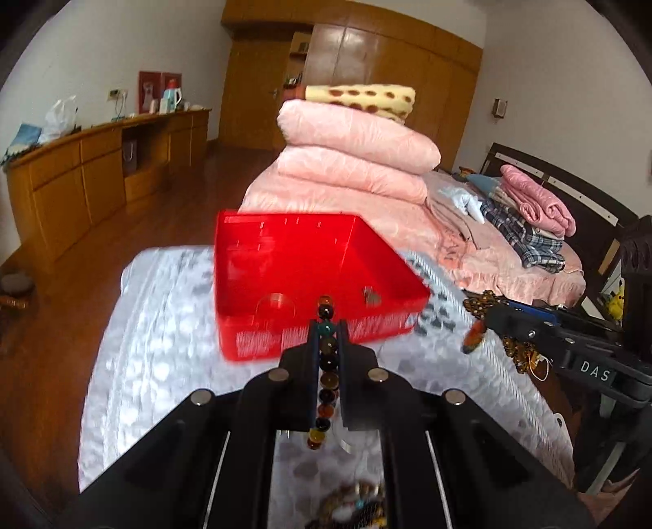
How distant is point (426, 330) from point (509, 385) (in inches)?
6.33

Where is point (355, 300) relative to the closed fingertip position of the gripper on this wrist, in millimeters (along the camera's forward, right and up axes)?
(227, 39, -13)

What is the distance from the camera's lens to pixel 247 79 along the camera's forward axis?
290.8 cm

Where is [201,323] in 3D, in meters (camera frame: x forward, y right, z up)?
(0.268, -0.152, -0.067)

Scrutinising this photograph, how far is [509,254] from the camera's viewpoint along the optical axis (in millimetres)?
875

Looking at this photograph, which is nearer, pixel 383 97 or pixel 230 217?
pixel 230 217

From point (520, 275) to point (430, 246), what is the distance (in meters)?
0.515

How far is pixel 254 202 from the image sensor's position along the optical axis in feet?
2.511

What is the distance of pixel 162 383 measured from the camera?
0.629 ft

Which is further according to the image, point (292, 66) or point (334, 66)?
point (292, 66)

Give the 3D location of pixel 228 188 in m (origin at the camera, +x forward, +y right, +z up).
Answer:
(1.943, -0.843, 0.674)

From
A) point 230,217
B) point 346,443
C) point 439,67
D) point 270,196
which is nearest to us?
point 346,443

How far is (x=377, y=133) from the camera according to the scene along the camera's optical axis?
825mm

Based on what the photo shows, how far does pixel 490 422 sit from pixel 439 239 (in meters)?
0.873

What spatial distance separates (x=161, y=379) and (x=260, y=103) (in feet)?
13.185

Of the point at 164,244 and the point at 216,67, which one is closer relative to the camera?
the point at 164,244

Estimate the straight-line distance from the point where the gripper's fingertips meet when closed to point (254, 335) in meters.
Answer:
0.113

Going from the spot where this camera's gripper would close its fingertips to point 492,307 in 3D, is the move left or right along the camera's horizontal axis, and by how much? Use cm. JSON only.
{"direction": "right", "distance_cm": 11.6}

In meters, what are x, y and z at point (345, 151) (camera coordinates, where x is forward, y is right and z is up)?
(0.882, 0.067, 0.443)

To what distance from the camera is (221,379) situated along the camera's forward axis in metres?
0.218

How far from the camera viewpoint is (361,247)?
447 millimetres

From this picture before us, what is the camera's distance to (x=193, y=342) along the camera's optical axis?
24.4 centimetres

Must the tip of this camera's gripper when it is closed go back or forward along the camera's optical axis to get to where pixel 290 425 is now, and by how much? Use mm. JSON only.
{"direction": "back", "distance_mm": 65}

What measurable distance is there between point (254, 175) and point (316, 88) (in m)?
1.703

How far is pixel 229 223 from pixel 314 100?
729mm

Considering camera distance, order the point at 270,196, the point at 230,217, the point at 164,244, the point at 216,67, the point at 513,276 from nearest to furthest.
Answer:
the point at 230,217 → the point at 270,196 → the point at 513,276 → the point at 164,244 → the point at 216,67

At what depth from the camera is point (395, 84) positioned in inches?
100.67
